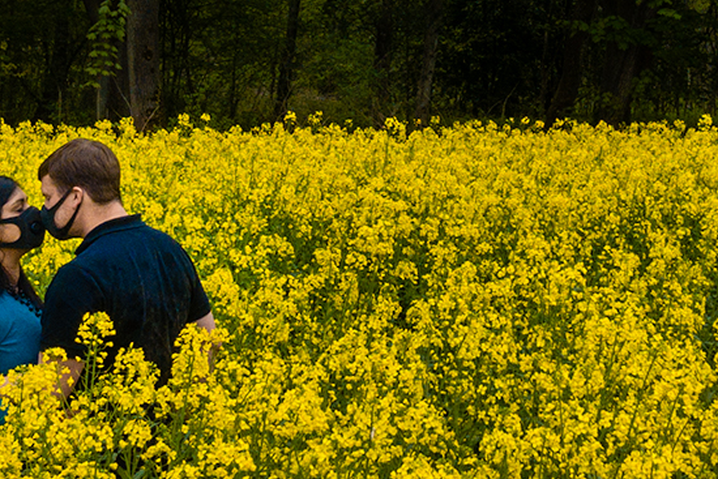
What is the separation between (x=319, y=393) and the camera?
5171 mm

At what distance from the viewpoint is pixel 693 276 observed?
24.9 feet

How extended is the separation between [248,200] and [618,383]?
485cm

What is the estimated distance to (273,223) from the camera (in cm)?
879

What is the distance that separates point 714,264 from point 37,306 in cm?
549

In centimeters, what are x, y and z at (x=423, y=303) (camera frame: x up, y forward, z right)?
(-40, 635, 41)

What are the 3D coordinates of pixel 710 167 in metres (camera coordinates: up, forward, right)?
(0.78, 10.66, 3.82)

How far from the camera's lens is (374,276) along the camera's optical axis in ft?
25.0

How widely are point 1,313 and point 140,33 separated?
38.8 feet

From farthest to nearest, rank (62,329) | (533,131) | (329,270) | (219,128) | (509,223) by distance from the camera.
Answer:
(219,128) → (533,131) → (509,223) → (329,270) → (62,329)

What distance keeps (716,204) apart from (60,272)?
250 inches

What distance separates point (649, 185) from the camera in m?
9.84

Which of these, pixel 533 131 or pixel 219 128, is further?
pixel 219 128

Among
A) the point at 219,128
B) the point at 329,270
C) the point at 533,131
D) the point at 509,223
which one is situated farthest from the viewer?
the point at 219,128

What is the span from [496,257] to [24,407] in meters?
5.00

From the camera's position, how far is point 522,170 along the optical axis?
35.8ft

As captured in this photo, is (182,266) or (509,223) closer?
(182,266)

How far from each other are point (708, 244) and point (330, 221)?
128 inches

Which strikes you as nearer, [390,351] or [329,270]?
[390,351]

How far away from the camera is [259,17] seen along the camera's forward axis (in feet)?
89.7

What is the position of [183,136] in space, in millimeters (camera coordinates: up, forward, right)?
(1378, 13742, -2328)

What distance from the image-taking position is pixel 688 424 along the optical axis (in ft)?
15.6

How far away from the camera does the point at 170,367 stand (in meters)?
5.01
